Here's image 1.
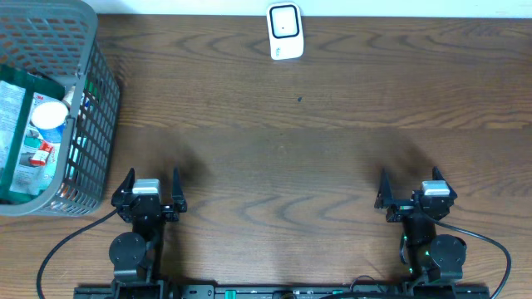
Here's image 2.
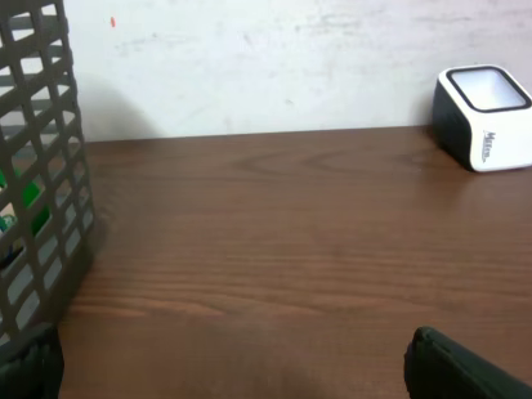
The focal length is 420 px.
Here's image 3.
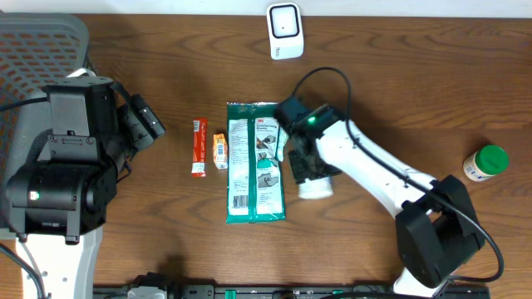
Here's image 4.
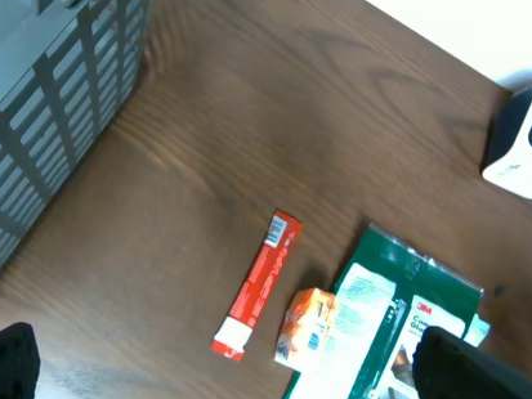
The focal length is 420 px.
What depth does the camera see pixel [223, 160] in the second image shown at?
0.550 m.
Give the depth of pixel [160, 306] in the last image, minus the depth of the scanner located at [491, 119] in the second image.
-0.062 m.
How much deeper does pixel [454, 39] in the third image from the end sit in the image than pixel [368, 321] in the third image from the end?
0.240 m.
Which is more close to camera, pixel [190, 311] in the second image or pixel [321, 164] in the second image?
Pixel [190, 311] in the second image.
